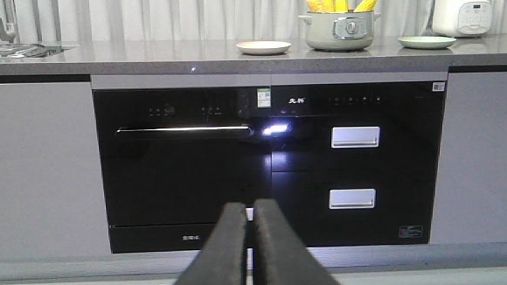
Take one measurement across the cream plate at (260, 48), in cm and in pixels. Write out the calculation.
Physical span ≈ 17.3 cm
Opposite edges: (238, 48), (288, 48)
Span in the image = 288 - 238 = 50 px
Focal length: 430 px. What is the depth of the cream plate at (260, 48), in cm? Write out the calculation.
Depth = focal length * physical span / span in the image = 430 * 17.3 / 50 = 148.8 cm
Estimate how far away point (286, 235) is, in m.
0.10
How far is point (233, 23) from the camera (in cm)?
197.5
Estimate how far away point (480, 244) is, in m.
1.62
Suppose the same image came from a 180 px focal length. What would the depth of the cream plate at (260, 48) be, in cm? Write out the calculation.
Depth = focal length * physical span / span in the image = 180 * 17.3 / 50 = 62.3 cm
